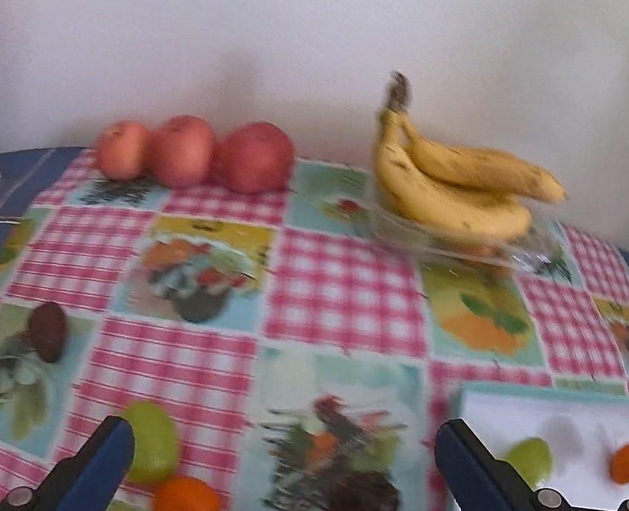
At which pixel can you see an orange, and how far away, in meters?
(186,508), 0.135 meters

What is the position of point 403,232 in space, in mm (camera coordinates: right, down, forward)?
(69, -19, 278)

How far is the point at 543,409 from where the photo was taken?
0.722 ft

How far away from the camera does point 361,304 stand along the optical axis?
26.9 centimetres

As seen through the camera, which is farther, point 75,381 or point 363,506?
point 75,381

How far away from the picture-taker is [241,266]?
28.2 cm

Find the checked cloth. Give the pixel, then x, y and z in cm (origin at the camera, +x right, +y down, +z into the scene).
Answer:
[334,287], at (1.5, 2.4, 27.8)

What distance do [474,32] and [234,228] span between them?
1.043 ft

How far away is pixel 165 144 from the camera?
1.047 ft

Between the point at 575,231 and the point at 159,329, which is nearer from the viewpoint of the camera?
the point at 159,329

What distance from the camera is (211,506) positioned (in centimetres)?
14.2

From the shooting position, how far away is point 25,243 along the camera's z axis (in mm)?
273

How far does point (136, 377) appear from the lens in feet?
0.68

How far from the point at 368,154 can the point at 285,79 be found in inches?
4.99

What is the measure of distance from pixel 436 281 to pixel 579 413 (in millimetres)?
174

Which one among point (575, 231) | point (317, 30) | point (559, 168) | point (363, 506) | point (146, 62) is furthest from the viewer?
point (575, 231)

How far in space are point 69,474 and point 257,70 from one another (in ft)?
1.27

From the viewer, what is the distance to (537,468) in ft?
0.53

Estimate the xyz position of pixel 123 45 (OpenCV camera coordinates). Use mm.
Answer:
(-209, -256, 327)
